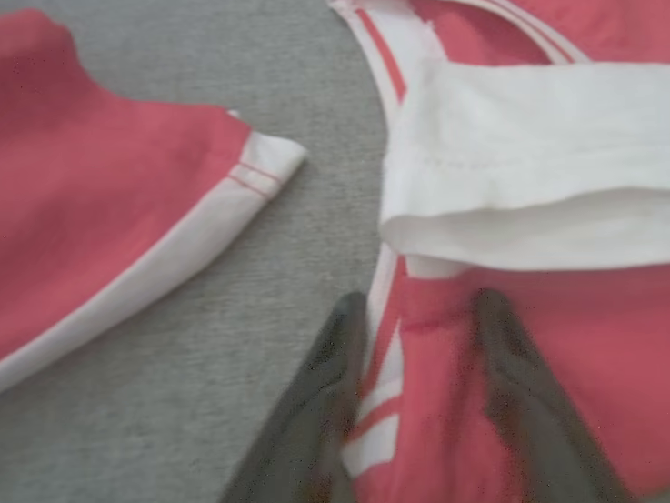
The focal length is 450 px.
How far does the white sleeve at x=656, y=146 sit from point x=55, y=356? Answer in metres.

0.131

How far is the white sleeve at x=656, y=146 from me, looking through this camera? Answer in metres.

0.086

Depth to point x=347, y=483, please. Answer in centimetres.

8.3

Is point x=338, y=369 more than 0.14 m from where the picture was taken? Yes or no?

no

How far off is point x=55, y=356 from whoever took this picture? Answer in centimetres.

9.5

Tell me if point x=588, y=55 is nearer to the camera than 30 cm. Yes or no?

yes

